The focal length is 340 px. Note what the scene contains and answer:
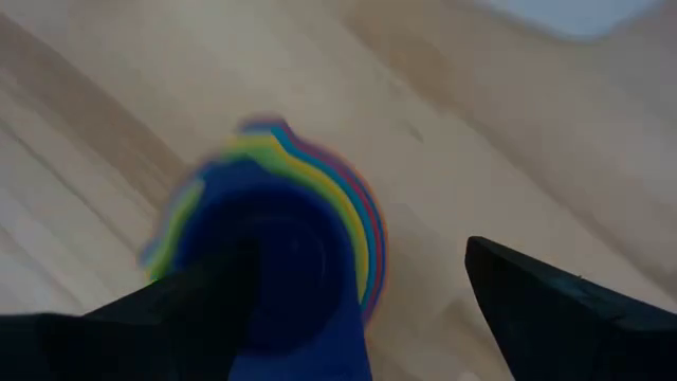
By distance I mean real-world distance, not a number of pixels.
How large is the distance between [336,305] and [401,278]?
0.073 meters

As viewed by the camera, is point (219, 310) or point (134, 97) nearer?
point (219, 310)

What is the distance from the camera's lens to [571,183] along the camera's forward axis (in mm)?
171

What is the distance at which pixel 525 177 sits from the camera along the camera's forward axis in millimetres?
172

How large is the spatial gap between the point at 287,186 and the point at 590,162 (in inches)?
6.22

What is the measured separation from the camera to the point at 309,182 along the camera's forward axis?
10.7 centimetres

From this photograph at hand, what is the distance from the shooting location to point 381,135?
6.92 inches

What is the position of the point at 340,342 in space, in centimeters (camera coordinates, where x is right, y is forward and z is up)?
(0.0, 10.1, -4.4)

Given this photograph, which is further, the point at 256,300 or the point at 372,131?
the point at 372,131

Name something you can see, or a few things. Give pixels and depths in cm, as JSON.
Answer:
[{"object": "measuring cups", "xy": [280, 243], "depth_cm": 10.9}]

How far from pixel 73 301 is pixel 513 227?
0.227 meters

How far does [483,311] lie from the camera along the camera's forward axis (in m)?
0.097

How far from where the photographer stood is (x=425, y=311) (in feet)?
0.552

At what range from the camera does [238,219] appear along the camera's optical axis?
108 mm

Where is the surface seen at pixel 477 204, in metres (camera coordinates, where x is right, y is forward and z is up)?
(0.069, 0.172, -0.006)

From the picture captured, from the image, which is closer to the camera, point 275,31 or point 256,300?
point 256,300

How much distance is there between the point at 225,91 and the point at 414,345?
16.1 cm

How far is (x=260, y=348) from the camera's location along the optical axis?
0.102m
